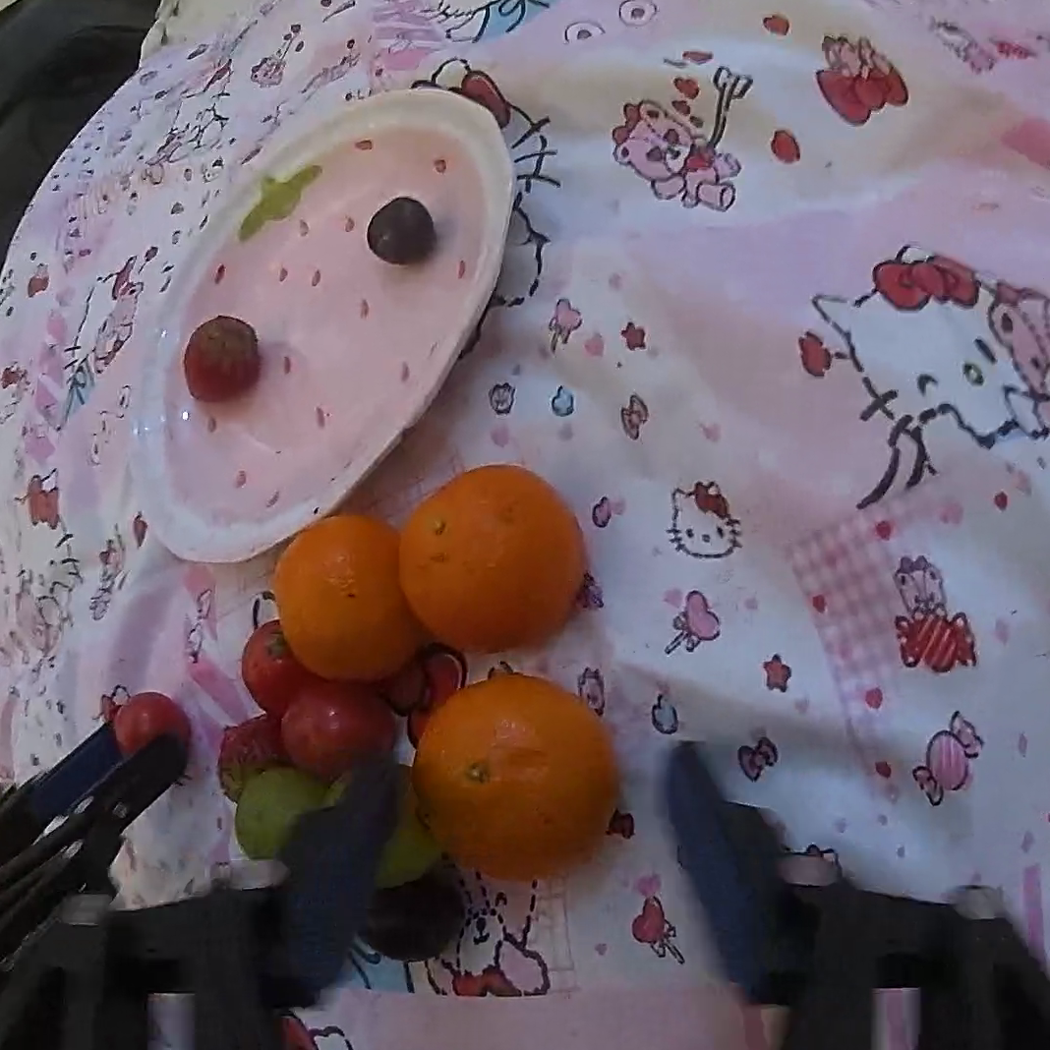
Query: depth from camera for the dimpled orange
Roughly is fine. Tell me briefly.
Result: It's roughly 4 in from the lens.
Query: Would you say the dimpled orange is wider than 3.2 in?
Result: No
